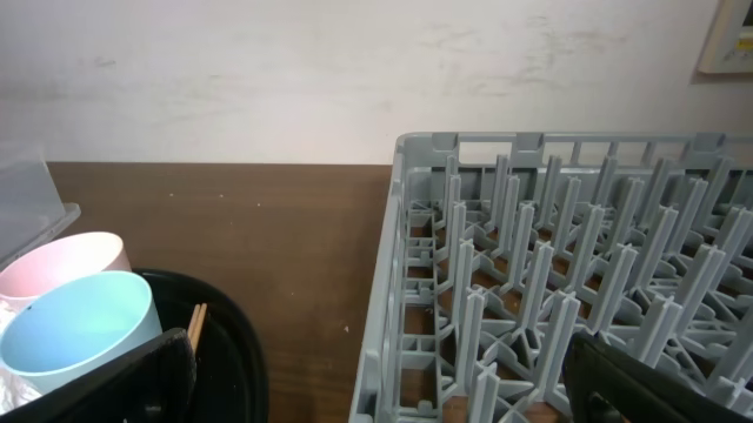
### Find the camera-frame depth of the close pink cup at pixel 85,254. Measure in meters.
I'd say 0.304 m.

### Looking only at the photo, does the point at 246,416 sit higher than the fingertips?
No.

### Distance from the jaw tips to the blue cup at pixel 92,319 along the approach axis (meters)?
0.128 m from the fingertips.

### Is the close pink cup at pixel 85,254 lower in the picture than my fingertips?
No.

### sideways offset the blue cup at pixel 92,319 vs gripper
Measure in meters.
0.190 m to the left, roughly.

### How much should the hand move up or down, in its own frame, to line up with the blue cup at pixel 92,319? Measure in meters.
In gripper coordinates, the vertical correction needed to align with the blue cup at pixel 92,319 is 0.101 m down.

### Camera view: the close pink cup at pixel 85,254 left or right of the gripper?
Going by the photo, left.

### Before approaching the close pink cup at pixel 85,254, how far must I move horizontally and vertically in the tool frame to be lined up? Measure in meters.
You'd move 0.233 m to the left and 0.087 m down.

